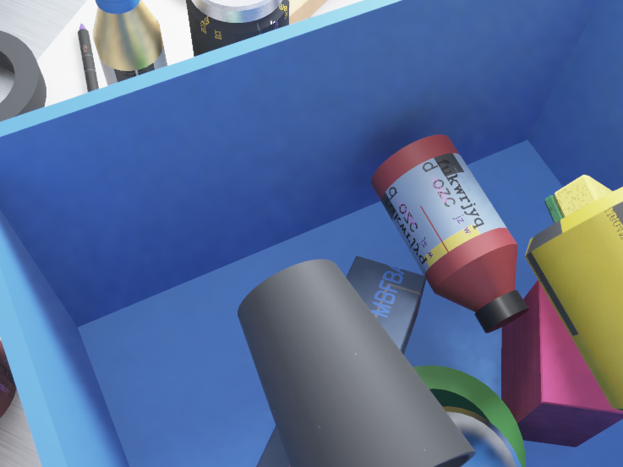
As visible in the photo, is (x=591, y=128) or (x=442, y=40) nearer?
(x=442, y=40)

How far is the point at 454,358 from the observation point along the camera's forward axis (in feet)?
1.70

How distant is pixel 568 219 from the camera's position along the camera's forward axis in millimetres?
330

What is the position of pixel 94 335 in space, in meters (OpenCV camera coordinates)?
(-0.151, 0.071, 0.515)

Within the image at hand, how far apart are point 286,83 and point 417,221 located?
12.1cm

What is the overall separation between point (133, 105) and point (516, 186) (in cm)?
34.4

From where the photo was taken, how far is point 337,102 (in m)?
0.43

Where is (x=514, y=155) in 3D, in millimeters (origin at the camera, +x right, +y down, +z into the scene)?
(166, -64, 603)

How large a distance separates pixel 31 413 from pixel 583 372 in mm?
303

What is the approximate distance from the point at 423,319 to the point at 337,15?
24.3 centimetres

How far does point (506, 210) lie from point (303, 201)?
170 mm

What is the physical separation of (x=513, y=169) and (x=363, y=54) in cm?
23.9

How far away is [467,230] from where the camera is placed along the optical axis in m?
0.44

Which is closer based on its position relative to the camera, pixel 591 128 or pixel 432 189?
pixel 432 189

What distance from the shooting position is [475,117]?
533mm

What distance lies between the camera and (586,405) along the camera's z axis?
0.42 m

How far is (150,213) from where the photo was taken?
0.44m

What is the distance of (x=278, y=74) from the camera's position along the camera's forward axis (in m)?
0.39

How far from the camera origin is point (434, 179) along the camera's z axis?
0.45 m

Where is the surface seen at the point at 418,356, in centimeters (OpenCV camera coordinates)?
(7.5, 8.7, 51.7)
